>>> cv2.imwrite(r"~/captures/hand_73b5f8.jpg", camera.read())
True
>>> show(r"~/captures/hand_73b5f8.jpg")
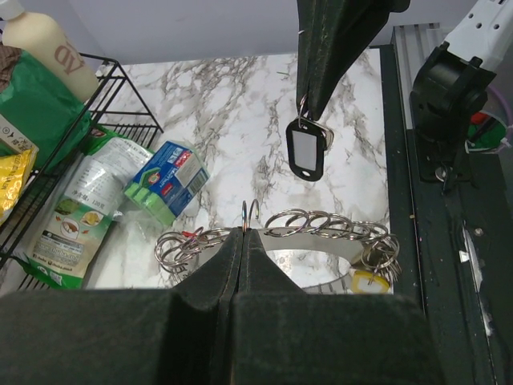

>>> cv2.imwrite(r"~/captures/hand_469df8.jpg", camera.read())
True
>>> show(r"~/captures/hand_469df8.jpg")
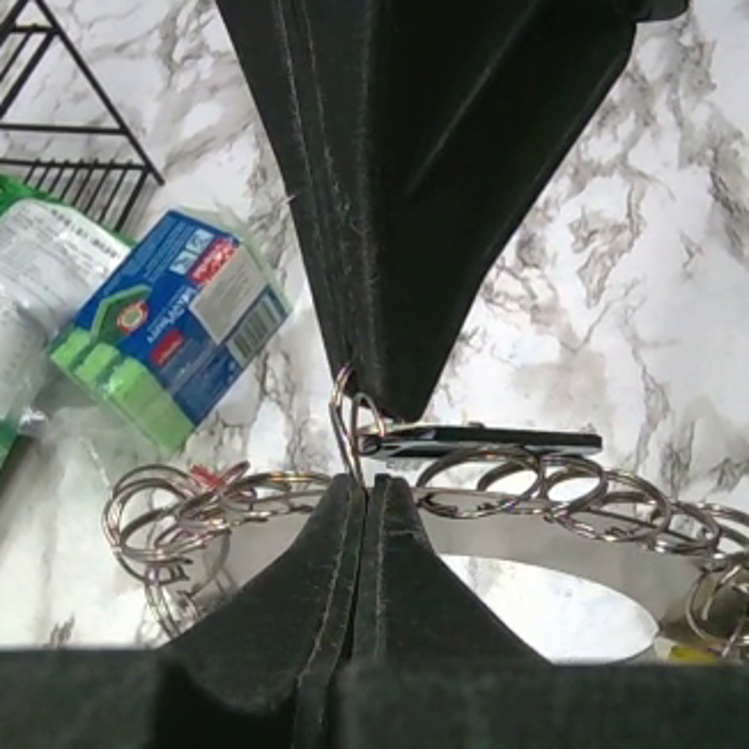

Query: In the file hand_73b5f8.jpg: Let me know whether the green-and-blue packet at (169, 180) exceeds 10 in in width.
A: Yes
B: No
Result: B
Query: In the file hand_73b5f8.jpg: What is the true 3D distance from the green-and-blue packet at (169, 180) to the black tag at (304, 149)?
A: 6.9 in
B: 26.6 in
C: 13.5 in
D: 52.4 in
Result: C
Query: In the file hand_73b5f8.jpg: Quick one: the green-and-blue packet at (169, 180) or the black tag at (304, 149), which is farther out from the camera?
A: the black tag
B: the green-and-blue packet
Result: B
